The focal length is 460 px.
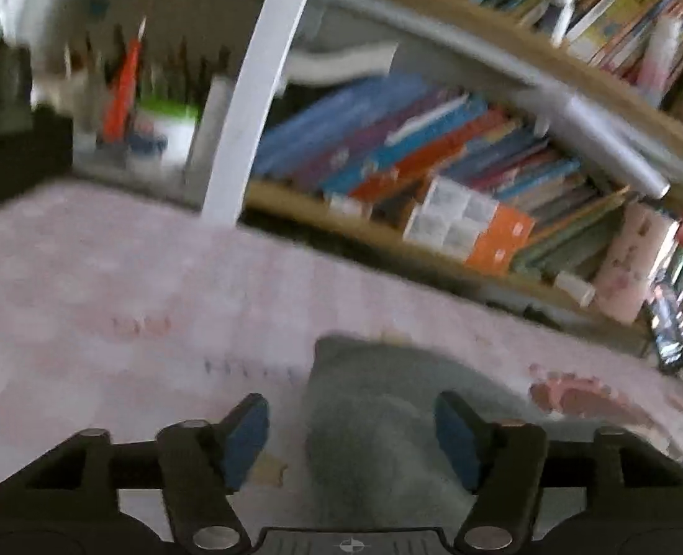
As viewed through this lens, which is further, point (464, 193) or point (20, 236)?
point (464, 193)

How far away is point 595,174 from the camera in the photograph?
0.57 m

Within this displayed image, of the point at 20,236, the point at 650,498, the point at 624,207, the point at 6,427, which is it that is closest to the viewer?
the point at 650,498

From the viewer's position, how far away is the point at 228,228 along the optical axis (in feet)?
1.58

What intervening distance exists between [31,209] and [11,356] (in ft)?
0.72

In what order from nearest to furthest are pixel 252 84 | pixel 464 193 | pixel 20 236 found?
pixel 20 236 → pixel 252 84 → pixel 464 193

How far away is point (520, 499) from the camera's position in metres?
0.06

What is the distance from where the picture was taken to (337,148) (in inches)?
21.73

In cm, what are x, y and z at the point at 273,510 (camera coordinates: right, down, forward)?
(-3.0, 10.2, 18.4)

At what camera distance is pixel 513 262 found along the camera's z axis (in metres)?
0.60

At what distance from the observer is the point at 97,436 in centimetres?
8.3

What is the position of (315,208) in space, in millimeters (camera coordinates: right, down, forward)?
(-30, -80, 531)

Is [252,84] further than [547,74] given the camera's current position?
No

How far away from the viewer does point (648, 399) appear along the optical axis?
446 mm

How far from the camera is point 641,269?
0.54m

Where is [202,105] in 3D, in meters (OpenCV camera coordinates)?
(-0.197, -0.244, 0.605)

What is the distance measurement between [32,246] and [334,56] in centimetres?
35.9

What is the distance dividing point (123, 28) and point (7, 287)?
24.25 inches

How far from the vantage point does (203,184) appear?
542 millimetres

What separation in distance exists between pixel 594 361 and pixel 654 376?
136mm

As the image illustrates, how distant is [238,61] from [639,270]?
0.63m

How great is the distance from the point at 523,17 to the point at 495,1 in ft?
0.13

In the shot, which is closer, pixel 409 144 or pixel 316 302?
pixel 316 302
